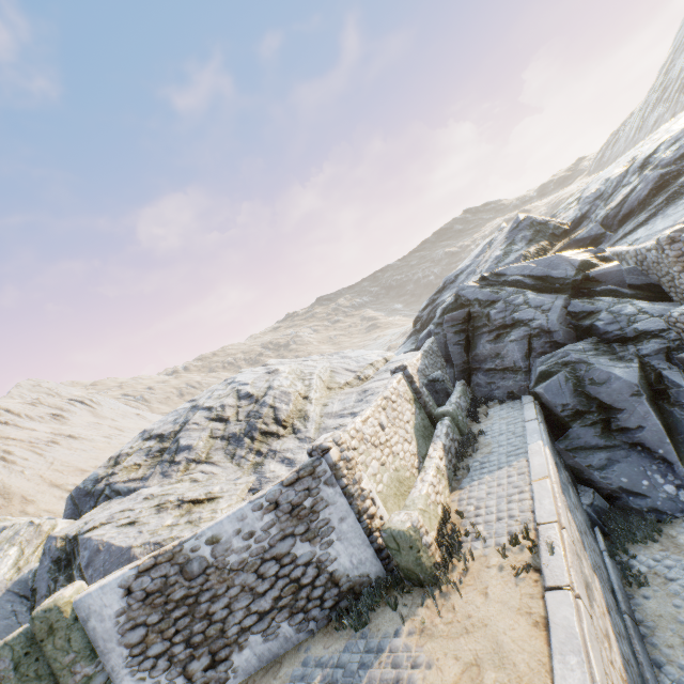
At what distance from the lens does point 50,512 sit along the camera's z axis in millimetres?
27906

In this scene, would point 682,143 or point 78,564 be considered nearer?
point 78,564

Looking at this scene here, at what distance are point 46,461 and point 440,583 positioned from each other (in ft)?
146

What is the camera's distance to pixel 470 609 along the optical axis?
563 cm

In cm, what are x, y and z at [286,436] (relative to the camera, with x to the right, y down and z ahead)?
(-222, 382, 1382)

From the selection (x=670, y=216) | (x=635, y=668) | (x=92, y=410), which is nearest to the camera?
(x=635, y=668)

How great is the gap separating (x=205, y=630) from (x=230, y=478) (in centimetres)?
562

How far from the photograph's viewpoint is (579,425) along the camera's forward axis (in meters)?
10.4

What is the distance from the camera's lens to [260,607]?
22.6 ft

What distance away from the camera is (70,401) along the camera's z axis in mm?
65500

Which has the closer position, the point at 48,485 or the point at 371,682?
the point at 371,682

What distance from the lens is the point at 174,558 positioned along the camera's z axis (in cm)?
682

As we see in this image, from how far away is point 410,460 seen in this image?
10.0 meters

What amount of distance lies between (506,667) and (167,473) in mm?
12568

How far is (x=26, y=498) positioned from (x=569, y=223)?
4663 cm

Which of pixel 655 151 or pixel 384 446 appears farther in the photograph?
pixel 655 151

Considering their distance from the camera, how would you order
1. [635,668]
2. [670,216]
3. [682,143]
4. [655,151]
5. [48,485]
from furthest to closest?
[48,485] > [655,151] > [682,143] > [670,216] > [635,668]

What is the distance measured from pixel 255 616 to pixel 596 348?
469 inches

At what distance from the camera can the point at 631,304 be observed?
11250 millimetres

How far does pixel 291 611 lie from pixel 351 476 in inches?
114

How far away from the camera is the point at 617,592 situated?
7.68 metres

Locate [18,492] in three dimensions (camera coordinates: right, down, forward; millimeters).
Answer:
(-28315, 13151, 29953)

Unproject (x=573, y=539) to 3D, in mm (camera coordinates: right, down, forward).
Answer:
(4517, 3849, 6676)
